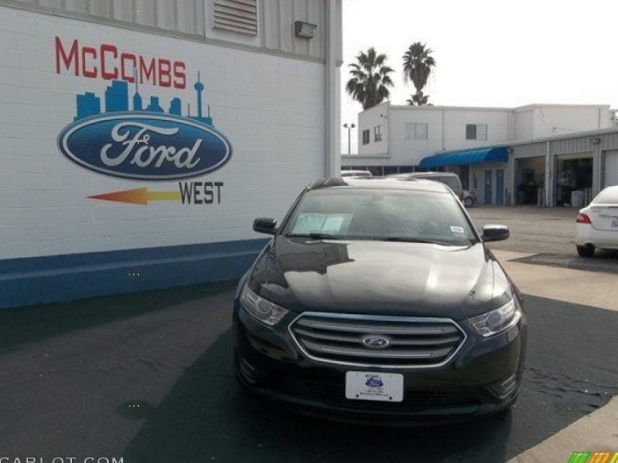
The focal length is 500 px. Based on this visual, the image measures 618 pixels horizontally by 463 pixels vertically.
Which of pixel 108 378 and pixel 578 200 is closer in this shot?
pixel 108 378

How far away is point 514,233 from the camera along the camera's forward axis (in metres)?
14.4

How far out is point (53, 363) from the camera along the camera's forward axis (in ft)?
13.8

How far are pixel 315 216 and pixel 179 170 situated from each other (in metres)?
3.42

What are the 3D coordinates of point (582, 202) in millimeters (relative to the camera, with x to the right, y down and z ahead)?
(13962, -1502, 25776)

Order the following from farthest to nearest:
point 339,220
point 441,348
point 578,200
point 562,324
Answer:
point 578,200, point 562,324, point 339,220, point 441,348

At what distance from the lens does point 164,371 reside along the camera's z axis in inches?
160

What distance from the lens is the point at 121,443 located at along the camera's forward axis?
2.99m

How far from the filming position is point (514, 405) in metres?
3.53

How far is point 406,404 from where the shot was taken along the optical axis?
267 centimetres

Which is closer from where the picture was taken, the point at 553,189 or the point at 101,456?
the point at 101,456

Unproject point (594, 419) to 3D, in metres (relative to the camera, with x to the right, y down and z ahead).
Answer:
(1.91, 1.26, 3.38)

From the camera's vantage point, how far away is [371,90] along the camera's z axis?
4788cm

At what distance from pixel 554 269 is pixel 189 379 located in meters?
7.03

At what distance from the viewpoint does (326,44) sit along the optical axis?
8500 mm

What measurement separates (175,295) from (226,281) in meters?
1.01

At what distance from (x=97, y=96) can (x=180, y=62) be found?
1.30 m

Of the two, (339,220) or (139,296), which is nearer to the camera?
(339,220)

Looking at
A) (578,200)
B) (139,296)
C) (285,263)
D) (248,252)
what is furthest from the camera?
(578,200)

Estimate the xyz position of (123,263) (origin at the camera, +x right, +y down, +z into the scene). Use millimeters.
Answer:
(-2452, 423, 6613)

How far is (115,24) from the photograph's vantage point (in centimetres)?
639

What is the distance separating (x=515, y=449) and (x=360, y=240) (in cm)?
172

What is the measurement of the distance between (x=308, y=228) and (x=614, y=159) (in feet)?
78.8
